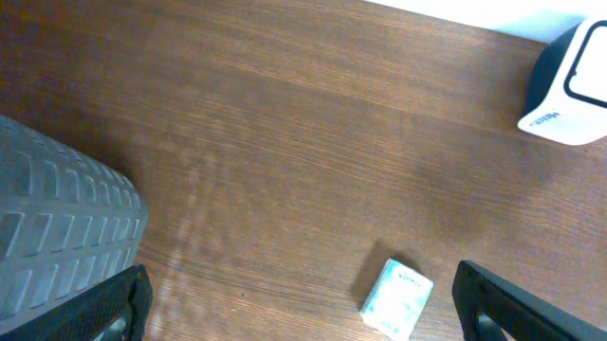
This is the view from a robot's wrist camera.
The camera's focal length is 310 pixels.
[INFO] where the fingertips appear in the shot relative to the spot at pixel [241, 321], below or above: above
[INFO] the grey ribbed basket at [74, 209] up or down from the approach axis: down
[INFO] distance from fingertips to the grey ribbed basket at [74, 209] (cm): 21.2
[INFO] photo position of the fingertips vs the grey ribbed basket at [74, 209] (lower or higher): lower
